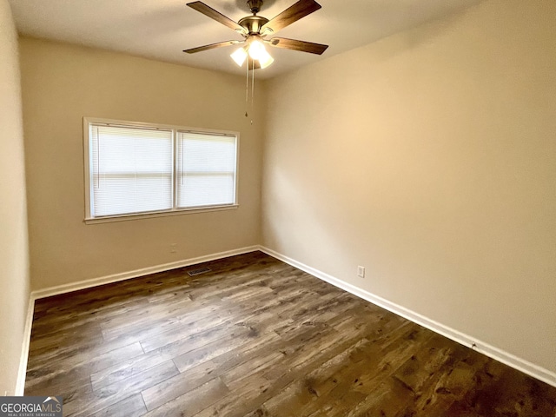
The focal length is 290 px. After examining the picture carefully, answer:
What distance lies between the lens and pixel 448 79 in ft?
8.20

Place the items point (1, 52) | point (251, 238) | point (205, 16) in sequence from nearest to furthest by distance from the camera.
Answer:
point (1, 52), point (205, 16), point (251, 238)

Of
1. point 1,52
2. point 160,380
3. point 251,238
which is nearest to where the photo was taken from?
point 1,52

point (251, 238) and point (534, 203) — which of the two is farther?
point (251, 238)

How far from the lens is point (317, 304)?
10.4 ft

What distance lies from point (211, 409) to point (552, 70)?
3164 millimetres

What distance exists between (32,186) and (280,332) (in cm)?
288

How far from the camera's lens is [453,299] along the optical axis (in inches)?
103

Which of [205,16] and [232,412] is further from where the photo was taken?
[205,16]

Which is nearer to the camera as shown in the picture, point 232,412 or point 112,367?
point 232,412

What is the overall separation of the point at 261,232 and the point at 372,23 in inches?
130

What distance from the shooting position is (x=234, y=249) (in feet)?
15.3

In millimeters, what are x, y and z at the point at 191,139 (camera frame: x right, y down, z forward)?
(-1184, -946, 4008)

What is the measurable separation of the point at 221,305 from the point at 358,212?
182 centimetres

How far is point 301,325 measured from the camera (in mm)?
2771

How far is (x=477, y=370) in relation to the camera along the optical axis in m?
2.21

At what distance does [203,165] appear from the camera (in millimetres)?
4203

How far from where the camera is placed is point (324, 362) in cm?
226

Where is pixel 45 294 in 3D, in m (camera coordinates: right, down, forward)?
(-2.50, 0.92, 3.15)

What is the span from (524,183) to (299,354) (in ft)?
7.02

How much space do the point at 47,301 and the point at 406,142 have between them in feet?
13.1

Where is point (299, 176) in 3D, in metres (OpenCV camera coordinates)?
(0.30, -0.44, 4.10)

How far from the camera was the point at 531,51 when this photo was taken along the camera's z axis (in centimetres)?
207
